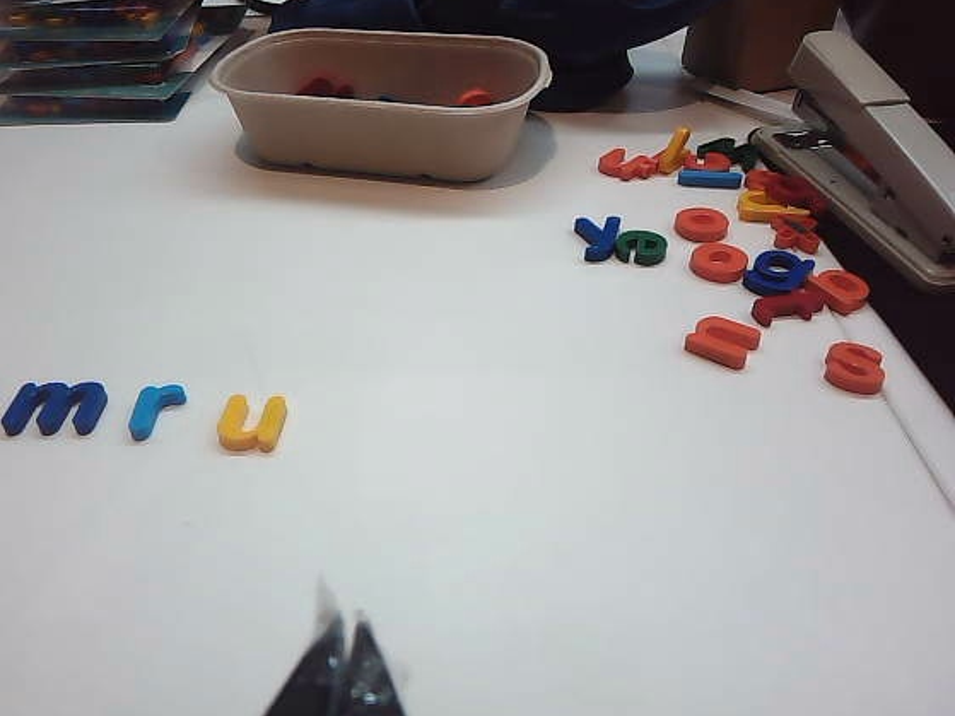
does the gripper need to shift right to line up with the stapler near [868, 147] yep
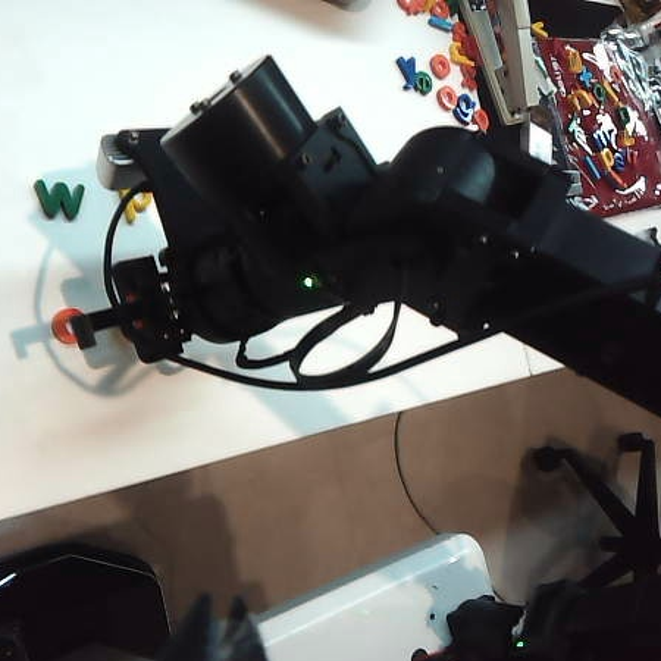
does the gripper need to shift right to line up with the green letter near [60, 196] nope
